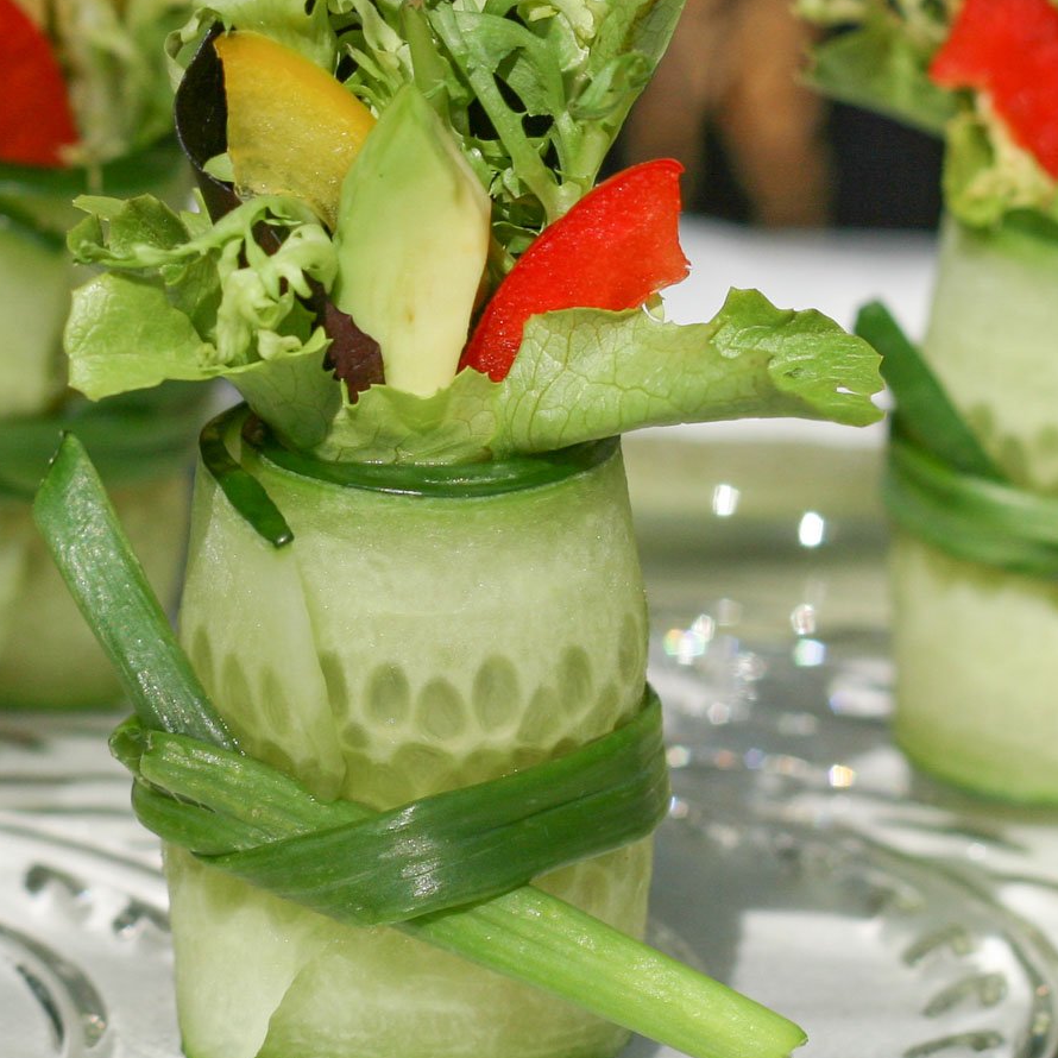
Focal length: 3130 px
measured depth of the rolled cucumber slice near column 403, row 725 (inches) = 10.4
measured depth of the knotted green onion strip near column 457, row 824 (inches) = 10.2
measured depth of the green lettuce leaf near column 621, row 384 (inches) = 10.0
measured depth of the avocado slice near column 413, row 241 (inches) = 10.0
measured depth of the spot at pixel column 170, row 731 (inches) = 10.6
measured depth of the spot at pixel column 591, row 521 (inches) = 10.5
